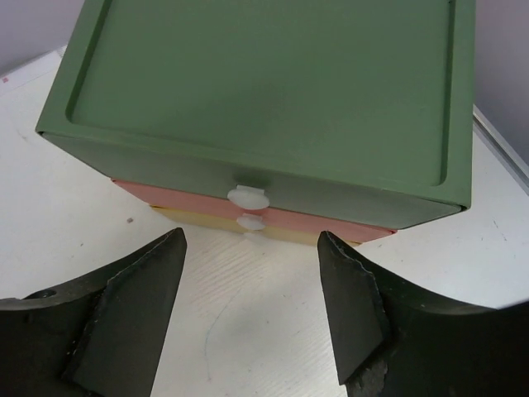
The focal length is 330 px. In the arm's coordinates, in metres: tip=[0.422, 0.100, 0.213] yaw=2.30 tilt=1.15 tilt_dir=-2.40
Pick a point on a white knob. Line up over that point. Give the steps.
White knob: pixel (249, 198)
Going straight down, the gripper lands at: (263, 267)
Offset right in the image ≈ -0.002 m
Offset up in the image ≈ 0.022 m
Image right, in the arm's axes = (cos(yaw), sin(yaw)) = (cos(2.30), sin(2.30)) = (-0.666, 0.746)
Image up, in the arm's axes = (-sin(yaw), cos(yaw)) = (-0.746, -0.666)
Move = offset right × image right + offset up × image up = -0.002 × (-0.666, 0.746) + 0.022 × (-0.746, -0.666) = (-0.015, -0.016) m
Goal = tip + move = (0.422, 0.100) + (-0.015, -0.016) = (0.407, 0.084) m
Length of the move = √((-0.015)² + (-0.016)²) = 0.022 m
Already lined up (within 0.02 m)? 0.022 ≥ 0.02, so no
